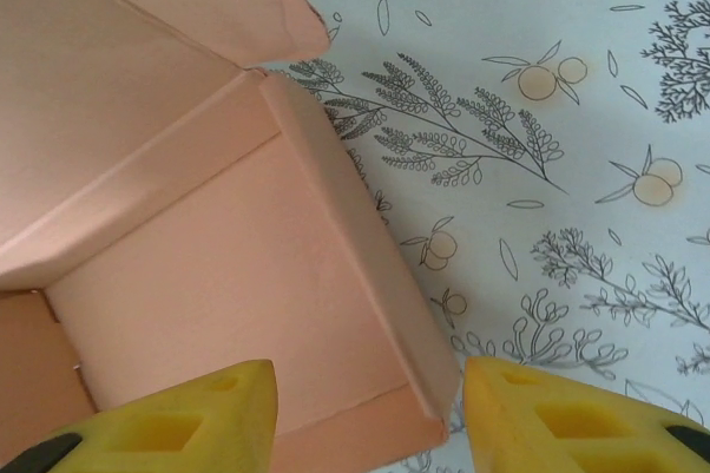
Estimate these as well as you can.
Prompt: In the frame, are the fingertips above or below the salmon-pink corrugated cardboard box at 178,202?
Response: below

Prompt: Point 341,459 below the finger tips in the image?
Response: yes

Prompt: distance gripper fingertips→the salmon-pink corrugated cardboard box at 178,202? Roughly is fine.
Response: 0.12m

